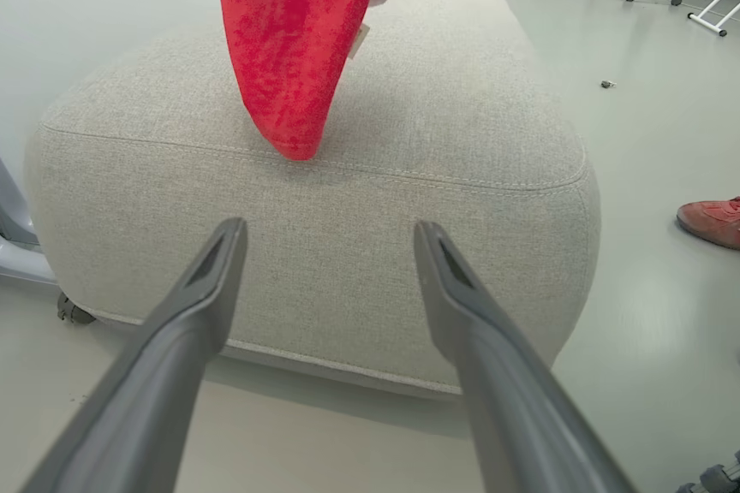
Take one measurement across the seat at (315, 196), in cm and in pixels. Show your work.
Actual size ≈ 52.1 cm
Edges: (36, 228), (593, 166)
Apparent size = √((593 − 36)² + (228 − 166)²) = 560 px
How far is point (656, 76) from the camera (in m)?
1.361
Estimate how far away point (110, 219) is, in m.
0.380
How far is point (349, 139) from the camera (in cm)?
33.9
